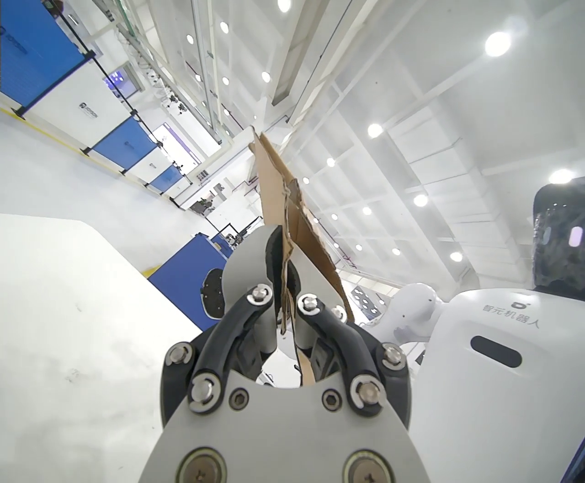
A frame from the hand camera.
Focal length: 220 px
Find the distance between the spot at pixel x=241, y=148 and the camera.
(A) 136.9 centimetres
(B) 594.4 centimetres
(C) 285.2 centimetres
B
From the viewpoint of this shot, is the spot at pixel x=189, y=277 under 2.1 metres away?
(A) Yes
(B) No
A
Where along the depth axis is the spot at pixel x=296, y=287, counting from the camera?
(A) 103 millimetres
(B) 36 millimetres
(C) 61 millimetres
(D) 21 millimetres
A
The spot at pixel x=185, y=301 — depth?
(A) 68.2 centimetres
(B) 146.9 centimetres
B
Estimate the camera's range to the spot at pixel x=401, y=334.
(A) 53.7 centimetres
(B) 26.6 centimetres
A
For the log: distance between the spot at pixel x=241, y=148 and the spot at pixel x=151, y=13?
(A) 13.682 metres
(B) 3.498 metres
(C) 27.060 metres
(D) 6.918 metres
B
